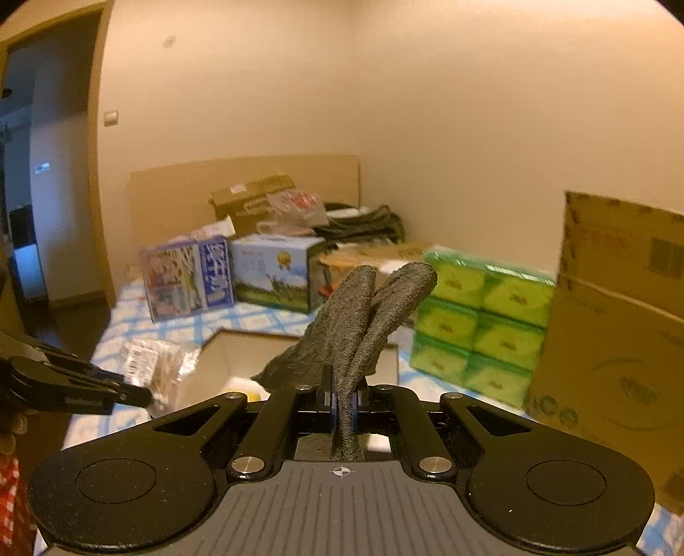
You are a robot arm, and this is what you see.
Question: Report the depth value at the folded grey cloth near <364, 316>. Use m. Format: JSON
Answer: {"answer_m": 0.12}

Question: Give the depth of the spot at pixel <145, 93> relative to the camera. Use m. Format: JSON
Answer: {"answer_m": 1.22}

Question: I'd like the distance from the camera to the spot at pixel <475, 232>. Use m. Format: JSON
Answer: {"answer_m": 1.21}

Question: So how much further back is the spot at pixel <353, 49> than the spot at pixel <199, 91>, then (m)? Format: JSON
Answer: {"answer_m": 0.26}

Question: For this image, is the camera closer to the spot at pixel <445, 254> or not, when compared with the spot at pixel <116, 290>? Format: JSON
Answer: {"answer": true}

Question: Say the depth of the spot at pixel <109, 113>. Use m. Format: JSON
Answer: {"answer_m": 1.17}

